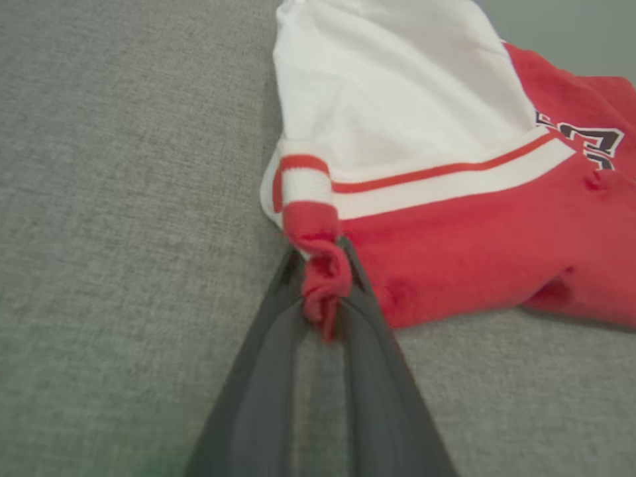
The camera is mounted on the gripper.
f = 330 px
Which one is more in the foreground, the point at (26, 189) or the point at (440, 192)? The point at (26, 189).
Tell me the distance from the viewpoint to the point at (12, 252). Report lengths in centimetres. 7.7 centimetres.
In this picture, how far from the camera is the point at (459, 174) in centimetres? 12.3 centimetres.
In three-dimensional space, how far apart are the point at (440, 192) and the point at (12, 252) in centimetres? 12.9 centimetres.
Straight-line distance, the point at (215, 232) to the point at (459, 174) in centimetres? 9.1 centimetres.
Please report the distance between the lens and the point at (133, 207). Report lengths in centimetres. 9.2 centimetres.
